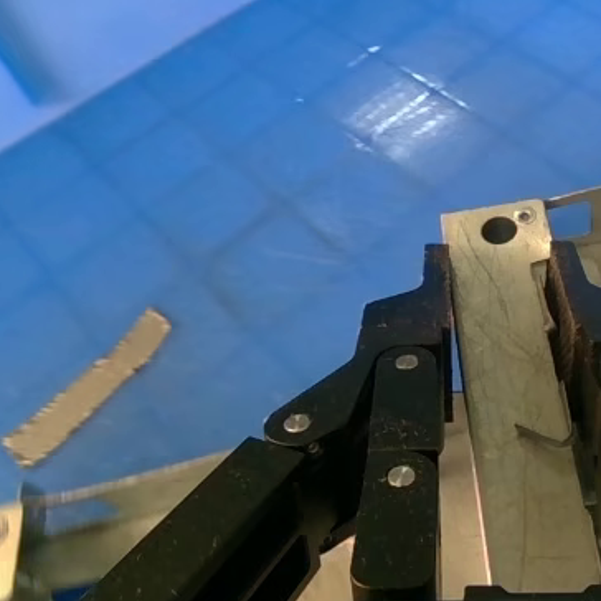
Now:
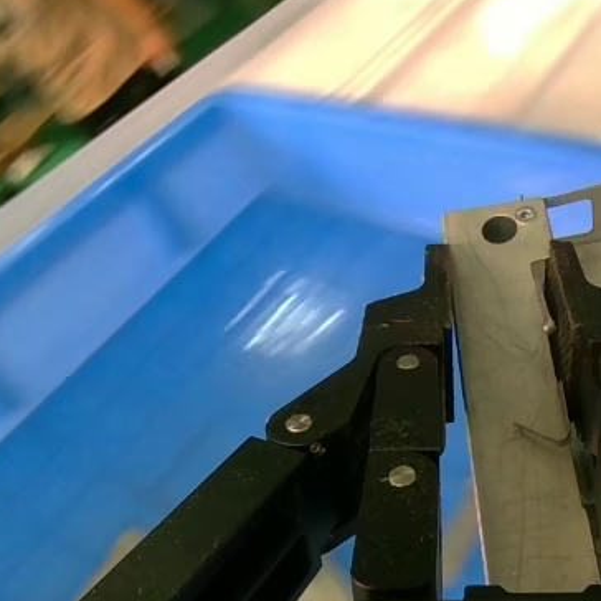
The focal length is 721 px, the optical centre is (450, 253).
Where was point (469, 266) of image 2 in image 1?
moved
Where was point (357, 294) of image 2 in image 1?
[564, 52]
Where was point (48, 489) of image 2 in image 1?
[69, 220]
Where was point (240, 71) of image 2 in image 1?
out of view
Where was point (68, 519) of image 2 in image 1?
[84, 268]
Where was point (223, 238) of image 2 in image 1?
out of view
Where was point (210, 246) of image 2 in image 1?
out of view
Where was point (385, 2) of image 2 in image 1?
out of view
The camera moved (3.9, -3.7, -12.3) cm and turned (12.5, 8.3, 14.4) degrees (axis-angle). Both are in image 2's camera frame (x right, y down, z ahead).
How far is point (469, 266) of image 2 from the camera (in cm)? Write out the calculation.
In image 1: it moved, so can't triangulate
Depth ~ 16.4 cm
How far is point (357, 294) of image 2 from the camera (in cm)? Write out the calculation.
In image 1: (564, 52)
Lens distortion: small
Without the rotation = (564, 52) rotated by (-12.5, -8.3, -14.4) degrees = (425, 206)
Disparity in y = 206 - 294 = -88 px
Pixels from centre = 206 - 253 = -47 px
Depth = (focal length * move down - pixels from centre * move ahead) / disparity = (721 * (-3.7) - (-47) * (-12.3)) / (-88) = (-2667.7 - 578.1) / (-88) = -3245.8 / (-88) = 36.9 cm
